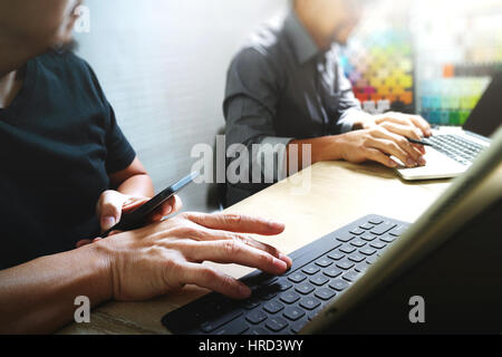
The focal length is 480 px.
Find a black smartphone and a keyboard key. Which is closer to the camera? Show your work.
Black smartphone: pixel (150, 206), depth ≈ 48.1 cm
Keyboard key: pixel (220, 320), depth ≈ 38.1 cm
Compare the depths: 38.1 < 48.1
Closer: keyboard key
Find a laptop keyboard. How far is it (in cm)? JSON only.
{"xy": [291, 287], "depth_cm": 42.1}
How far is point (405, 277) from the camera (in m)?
0.291
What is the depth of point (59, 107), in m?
0.701
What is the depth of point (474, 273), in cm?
30.8
